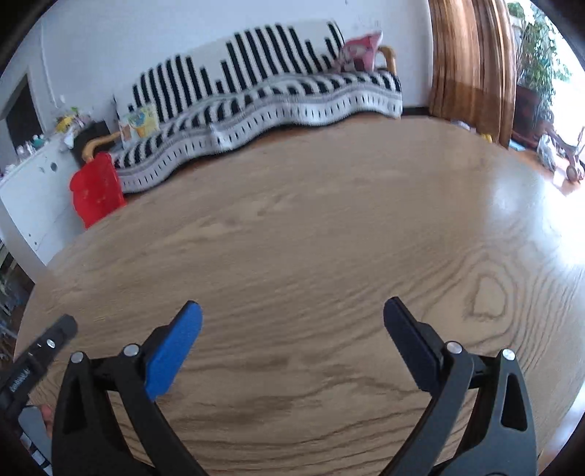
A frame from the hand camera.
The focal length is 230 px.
Depth of the surface at 225,390 from the viewer, in meters? 0.116 metres.
Determine the distance from the surface at 231,167 to the surface at 448,163. Use meters. 0.328 metres.
What's the depth of the surface at 234,307 in this frame, in meters? 0.161 metres.
Is the camera more than 0.61 metres away from the surface at 198,149? Return a boolean. True
Please report the distance between the lens and the surface at 327,167. Use meters. 0.279 metres.
checking depth order, the surface at 453,278 or the surface at 448,163 nearer the camera? The surface at 453,278.
What distance is there between the surface at 327,167 and the surface at 225,390, in meters? 0.264 metres.
Give me the depth of the surface at 231,167. Use meters. 0.342 metres.
